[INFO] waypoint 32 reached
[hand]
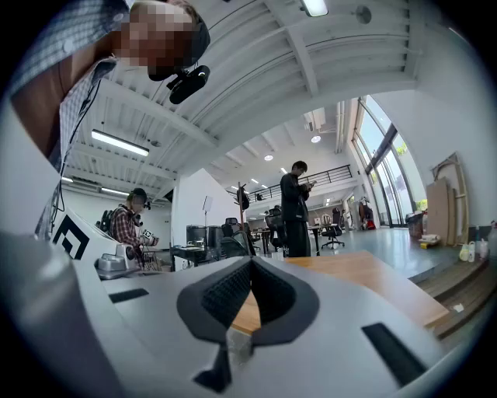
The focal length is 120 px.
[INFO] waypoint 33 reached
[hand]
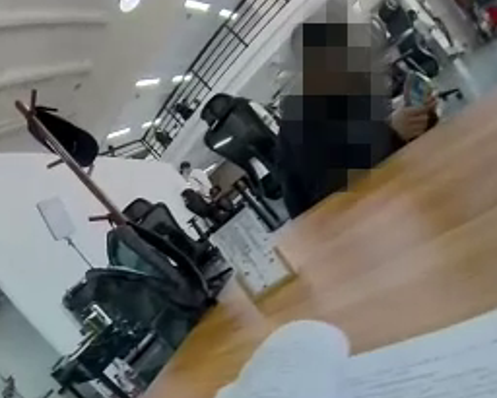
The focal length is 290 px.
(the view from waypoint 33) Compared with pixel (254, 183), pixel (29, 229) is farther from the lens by 0.6m.
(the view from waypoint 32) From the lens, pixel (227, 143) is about 2.1m away.
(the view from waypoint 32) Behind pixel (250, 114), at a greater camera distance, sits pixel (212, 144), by 0.4m.
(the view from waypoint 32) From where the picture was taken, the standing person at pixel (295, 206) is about 1.5m away.
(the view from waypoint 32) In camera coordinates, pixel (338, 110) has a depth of 3.2m.
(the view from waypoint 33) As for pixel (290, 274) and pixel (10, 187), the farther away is pixel (10, 187).
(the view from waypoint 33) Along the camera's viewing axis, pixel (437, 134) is 0.6m out.
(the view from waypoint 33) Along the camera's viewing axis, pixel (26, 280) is 2.5m out.
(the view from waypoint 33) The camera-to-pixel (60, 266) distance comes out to 2.9m.
